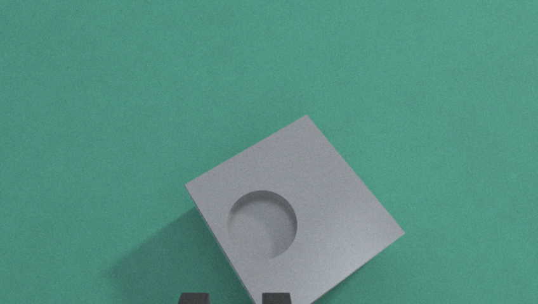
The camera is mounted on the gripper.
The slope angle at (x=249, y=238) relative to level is 0°.
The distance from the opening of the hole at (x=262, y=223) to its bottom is 11 mm.
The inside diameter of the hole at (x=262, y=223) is 39 mm.
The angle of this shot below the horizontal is 64°.
